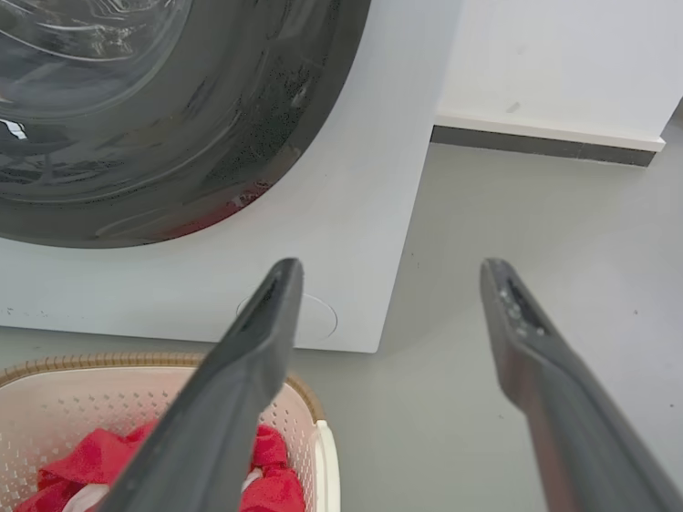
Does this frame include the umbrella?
No.
